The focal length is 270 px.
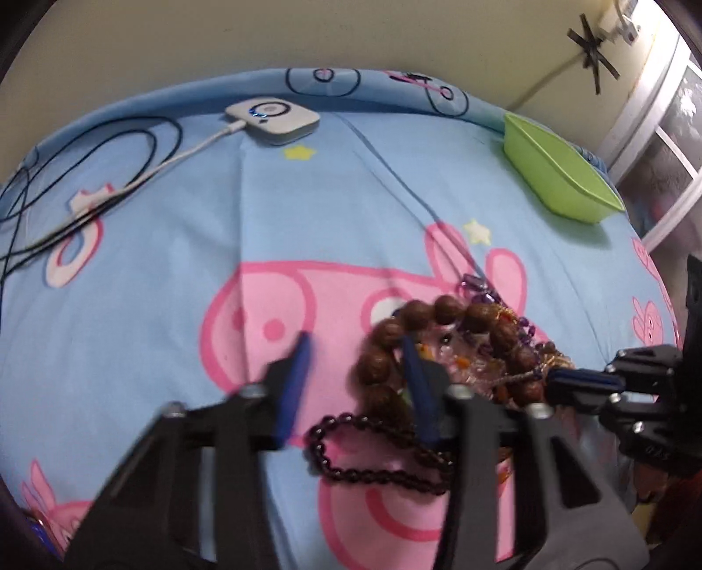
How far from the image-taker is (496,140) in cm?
31.1

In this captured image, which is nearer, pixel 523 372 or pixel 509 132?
pixel 523 372

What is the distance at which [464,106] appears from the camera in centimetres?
28.2

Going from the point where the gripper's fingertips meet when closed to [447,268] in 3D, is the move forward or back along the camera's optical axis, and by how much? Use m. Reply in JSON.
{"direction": "forward", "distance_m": 0.039}

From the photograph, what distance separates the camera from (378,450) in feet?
0.35

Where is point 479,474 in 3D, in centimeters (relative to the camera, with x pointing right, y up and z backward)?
(2.9, -4.6, -4.6)

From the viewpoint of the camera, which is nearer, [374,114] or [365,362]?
[365,362]

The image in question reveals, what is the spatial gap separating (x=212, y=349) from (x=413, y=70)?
36.4 cm

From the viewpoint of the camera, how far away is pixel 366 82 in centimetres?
24.0

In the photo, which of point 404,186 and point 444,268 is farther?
point 404,186

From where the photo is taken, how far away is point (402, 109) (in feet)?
0.90

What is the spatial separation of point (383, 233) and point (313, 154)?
0.315ft

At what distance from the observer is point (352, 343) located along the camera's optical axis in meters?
0.13

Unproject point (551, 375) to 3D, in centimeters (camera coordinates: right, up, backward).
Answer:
(11.8, -5.8, -12.3)

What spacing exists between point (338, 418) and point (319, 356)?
32 mm

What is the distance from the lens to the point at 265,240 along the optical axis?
154mm

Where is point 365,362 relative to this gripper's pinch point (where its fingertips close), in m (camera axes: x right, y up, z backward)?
(0.005, -0.003, 0.011)

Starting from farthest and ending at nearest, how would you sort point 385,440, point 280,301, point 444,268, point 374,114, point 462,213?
point 374,114 > point 462,213 > point 444,268 > point 280,301 > point 385,440

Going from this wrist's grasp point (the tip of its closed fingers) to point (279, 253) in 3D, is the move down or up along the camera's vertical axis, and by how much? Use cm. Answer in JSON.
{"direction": "up", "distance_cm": 4.9}

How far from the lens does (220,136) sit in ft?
0.67

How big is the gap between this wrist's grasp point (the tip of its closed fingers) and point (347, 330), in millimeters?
11

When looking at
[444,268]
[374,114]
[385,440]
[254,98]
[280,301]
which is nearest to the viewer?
[385,440]

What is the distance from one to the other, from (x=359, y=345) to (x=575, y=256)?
0.25 m

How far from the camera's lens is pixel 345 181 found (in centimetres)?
19.5

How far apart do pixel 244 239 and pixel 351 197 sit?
0.265 feet

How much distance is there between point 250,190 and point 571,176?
0.45 metres

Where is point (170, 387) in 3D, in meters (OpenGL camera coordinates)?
(-0.090, -0.053, -0.102)
